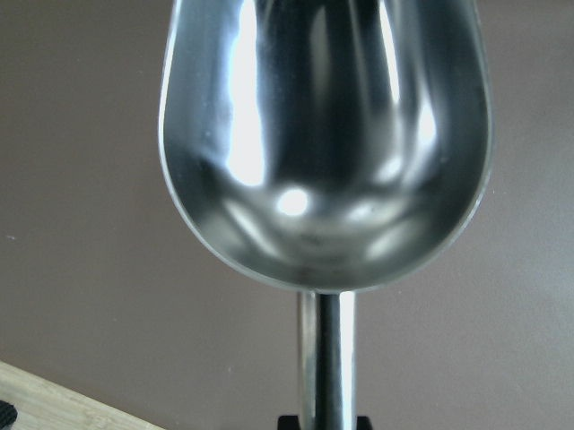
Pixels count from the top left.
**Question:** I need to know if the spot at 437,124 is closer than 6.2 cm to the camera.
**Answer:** No

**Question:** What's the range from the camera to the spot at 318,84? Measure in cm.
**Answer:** Approximately 13.3 cm

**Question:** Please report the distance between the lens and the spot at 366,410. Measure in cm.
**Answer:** Approximately 33.0 cm

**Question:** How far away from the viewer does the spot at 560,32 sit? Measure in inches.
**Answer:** Approximately 12.4 in

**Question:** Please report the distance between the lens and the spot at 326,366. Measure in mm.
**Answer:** Approximately 102 mm

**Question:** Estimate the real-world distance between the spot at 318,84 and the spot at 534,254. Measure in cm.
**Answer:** Approximately 27.8 cm

